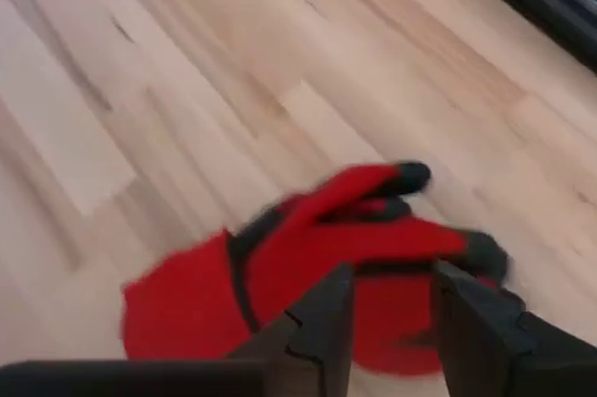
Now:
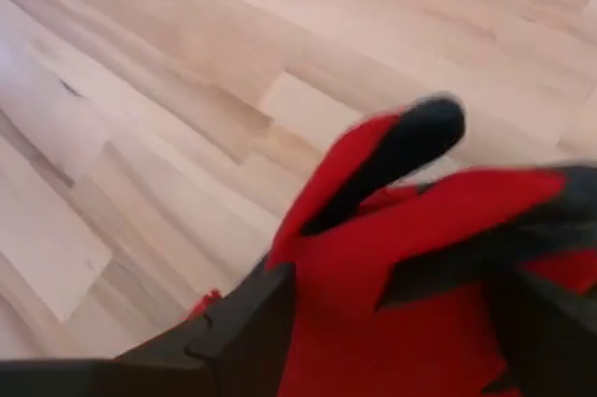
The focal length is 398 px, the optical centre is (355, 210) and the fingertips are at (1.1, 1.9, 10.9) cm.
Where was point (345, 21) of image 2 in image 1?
[360, 59]
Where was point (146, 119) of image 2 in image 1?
[185, 78]
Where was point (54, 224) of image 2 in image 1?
[87, 136]
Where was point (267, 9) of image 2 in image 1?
[303, 27]
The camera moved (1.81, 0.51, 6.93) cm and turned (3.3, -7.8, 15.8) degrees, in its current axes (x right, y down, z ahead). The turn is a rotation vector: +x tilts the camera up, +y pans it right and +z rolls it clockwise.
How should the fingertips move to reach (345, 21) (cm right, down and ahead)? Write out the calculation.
Match in image 1: (360, 59)
Lens distortion: small
Without the rotation = (360, 59) rotated by (-3.3, 7.8, -15.8) degrees = (375, 81)
Disparity in y = 81 - 21 = 60 px
Pixels from centre = 81 - 210 = -129 px
Depth = (focal length × move down - pixels from centre × move ahead) / disparity = (398 × 0.51 - (-129) × 6.93) / 60 = (202.98 - (-893.97)) / 60 = 1096.95 / 60 = 18.3 cm
Right of the camera = (x - centre x) × depth / focal length = (345 - 355) × 18.3 / 398 = -0.5 cm
Down from the camera = (y - centre y) × depth / focal length = (21 - 210) × 18.3 / 398 = -8.7 cm
From the fingertips = (right, down, depth) - fingertips = (-0.5, -8.7, 18.3) - (1.1, 1.9, 10.9) = (-1.6, -10.6, 7.4) cm
Would the fingertips close on that exact spot? no
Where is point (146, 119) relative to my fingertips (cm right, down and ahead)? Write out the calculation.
Match in image 1: (185, 78)
Lens distortion: small
Without the rotation = (185, 78) rotated by (-3.3, 7.8, -15.8) degrees = (223, 149)
Disparity in x = 223 - 146 = 77 px
Pixels from centre = 223 - 355 = -132 px
Depth = (focal length × move right - pixels from centre × move ahead) / disparity = (398 × 1.81 - (-132) × 6.93) / 77 = (720.38 - (-914.76)) / 77 = 1635.14 / 77 = 21.2 cm
Right of the camera = (x - centre x) × depth / focal length = (146 - 355) × 21.2 / 398 = -11.1 cm
Down from the camera = (y - centre y) × depth / focal length = (119 - 210) × 21.2 / 398 = -4.8 cm
From the fingertips = (right, down, depth) - fingertips = (-11.1, -4.8, 21.2) - (1.1, 1.9, 10.9) = (-12.2, -6.7, 10.3) cm
Would the fingertips close on that exact spot? no
